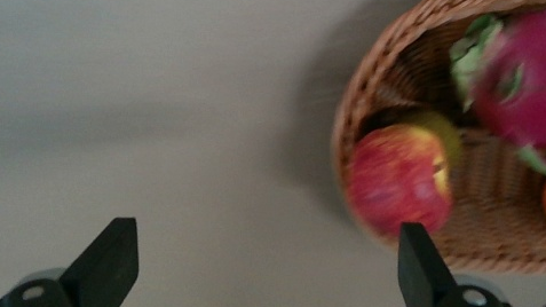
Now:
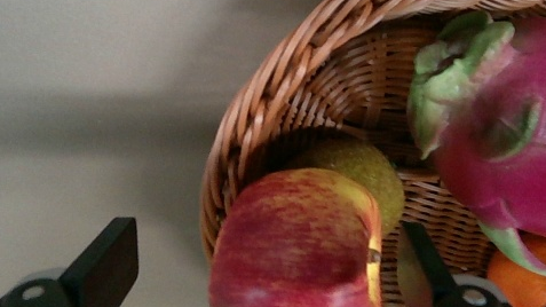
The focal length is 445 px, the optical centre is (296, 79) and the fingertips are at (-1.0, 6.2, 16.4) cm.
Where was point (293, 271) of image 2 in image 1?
[391, 174]
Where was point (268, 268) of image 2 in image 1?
[378, 175]
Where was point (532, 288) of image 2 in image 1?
out of view
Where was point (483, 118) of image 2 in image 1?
[492, 79]
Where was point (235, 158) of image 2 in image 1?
[349, 127]
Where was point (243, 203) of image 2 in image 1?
[359, 147]
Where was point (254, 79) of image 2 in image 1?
[352, 79]
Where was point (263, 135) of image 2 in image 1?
[364, 112]
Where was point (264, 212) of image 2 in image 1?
[372, 148]
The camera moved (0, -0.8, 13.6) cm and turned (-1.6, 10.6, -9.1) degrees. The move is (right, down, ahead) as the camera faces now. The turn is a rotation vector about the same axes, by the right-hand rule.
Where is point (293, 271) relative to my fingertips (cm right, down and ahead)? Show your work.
Match in image 1: (391, 174)
Lens distortion: small
With the camera's turn undone = (391, 174) rotated by (1.6, -10.6, 9.1) degrees = (293, 166)
Parallax in y = 166 - 271 = -105 px
Pixels from centre = 166 - 79 = 87 px
Depth = (focal length × move down - pixels from centre × move ahead) / parallax = (445 × (-0.8) - 87 × 13.6) / (-105) = (-356 - 1183.2) / (-105) = -1539.2 / (-105) = 14.7 cm
Right of the camera = (x - centre x) × depth / focal length = (293 - 296) × 14.7 / 445 = -0.1 cm
Down from the camera = (y - centre y) × depth / focal length = (271 - 79) × 14.7 / 445 = 6.3 cm
From the fingertips = (right, down, depth) - fingertips = (-0.1, 6.3, 14.7) - (-1.0, 6.2, 16.4) = (0.9, 0.1, -1.7) cm
Would the fingertips close on that exact spot? yes
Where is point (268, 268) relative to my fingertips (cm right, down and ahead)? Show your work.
Match in image 1: (378, 175)
Lens distortion: small
With the camera's turn undone = (378, 175) rotated by (1.6, -10.6, 9.1) degrees = (280, 166)
Parallax in y = 166 - 268 = -102 px
Pixels from centre = 166 - 79 = 87 px
Depth = (focal length × move down - pixels from centre × move ahead) / parallax = (445 × (-0.8) - 87 × 13.6) / (-102) = (-356 - 1183.2) / (-102) = -1539.2 / (-102) = 15.1 cm
Right of the camera = (x - centre x) × depth / focal length = (268 - 296) × 15.1 / 445 = -1.0 cm
Down from the camera = (y - centre y) × depth / focal length = (268 - 79) × 15.1 / 445 = 6.4 cm
From the fingertips = (right, down, depth) - fingertips = (-1.0, 6.4, 15.1) - (-1.0, 6.2, 16.4) = (0.0, 0.2, -1.3) cm
Would the fingertips close on that exact spot? yes
